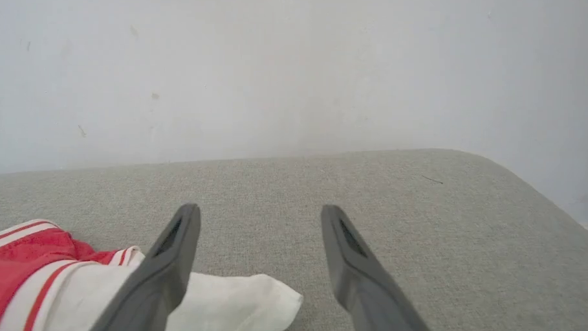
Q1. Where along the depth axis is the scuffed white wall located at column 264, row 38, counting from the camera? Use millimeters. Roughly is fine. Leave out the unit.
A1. 426

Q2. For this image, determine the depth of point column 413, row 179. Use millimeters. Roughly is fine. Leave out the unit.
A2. 348

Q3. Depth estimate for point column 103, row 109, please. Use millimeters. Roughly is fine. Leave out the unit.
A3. 448

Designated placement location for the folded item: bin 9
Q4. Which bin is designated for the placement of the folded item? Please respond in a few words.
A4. Bin 9

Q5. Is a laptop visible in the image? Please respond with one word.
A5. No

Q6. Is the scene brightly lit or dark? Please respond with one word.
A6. Bright

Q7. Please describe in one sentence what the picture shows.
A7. Two dark gripper fingers extend over a grey, textured surface on which red and white striped fabric lies at the lower left, with a pale, marked wall behind.

